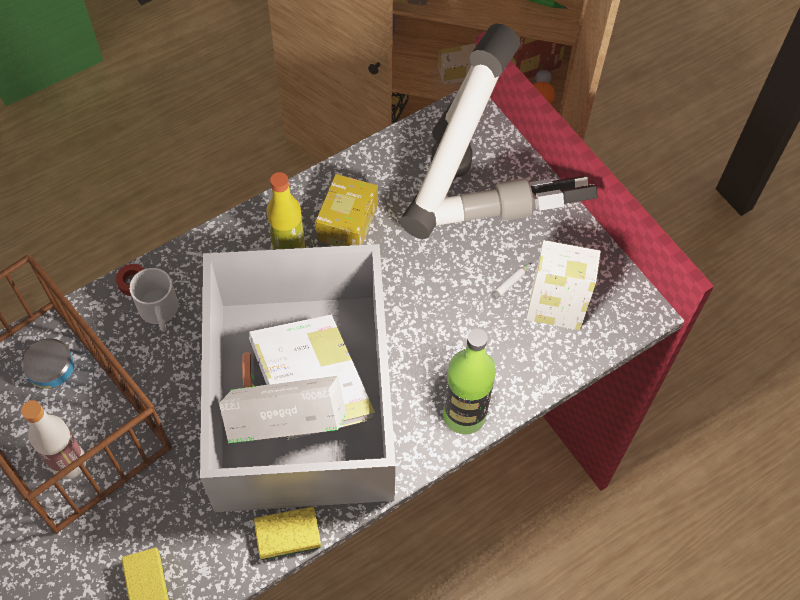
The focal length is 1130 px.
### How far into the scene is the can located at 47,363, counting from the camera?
About 1.96 m

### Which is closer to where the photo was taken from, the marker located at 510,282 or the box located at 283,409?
The box

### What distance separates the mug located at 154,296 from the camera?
About 2.06 m

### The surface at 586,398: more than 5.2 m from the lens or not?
No

